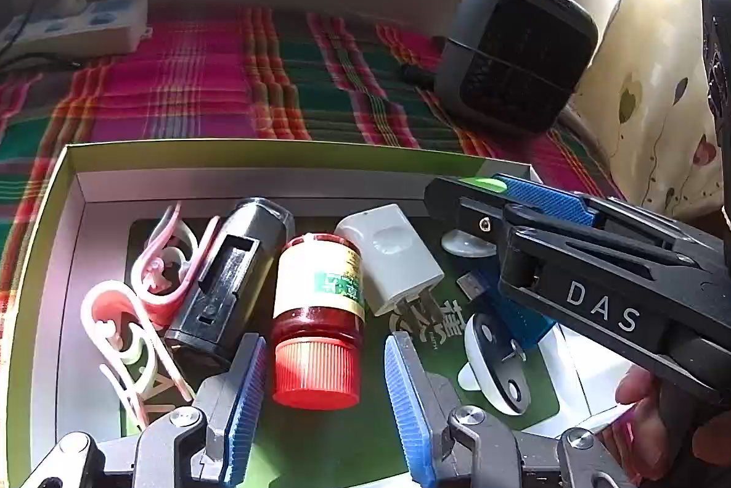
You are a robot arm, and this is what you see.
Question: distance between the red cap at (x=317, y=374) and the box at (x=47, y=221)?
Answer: Approximately 10.7 cm.

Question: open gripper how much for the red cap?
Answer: I'd say 2.6 cm.

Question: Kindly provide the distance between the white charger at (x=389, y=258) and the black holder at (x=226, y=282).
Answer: It comes to 6.4 cm.

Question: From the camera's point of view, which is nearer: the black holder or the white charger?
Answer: Closer: the black holder

